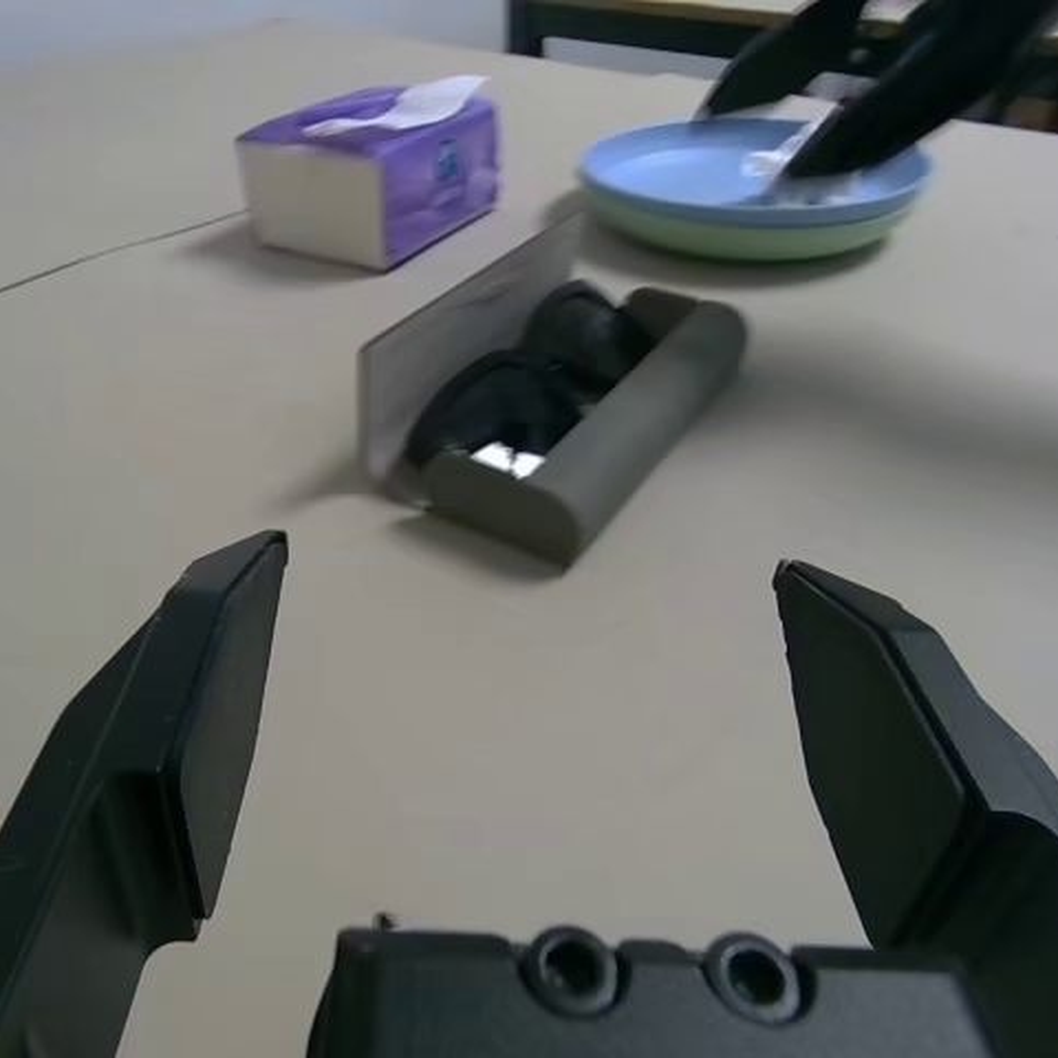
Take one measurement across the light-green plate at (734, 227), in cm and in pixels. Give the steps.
True size ≈ 14.2 cm
Edge pixels: (600, 219), (882, 236)
Apparent size = sqrt((882 - 600)^2 + (236 - 219)^2) = 283 px
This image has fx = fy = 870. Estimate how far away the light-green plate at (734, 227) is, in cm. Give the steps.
Distance = focal length * true size / apparent size = 870 * 14.2 / 283 = 43.7 cm
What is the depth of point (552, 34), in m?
1.051
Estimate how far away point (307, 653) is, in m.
0.244
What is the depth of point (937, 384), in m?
0.343
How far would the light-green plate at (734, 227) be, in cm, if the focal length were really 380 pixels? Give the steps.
Distance = focal length * true size / apparent size = 380 * 14.2 / 283 = 19.1 cm
